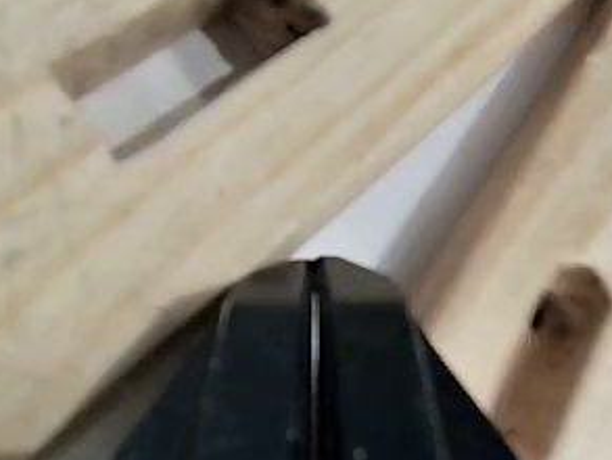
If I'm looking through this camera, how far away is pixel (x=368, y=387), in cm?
Approx. 6.7 cm.

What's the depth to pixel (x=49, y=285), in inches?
Approx. 2.9 in.

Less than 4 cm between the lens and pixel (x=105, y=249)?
No.

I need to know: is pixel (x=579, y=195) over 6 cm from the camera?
Yes.

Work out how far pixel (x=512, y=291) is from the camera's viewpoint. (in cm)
Approx. 10.2 cm.

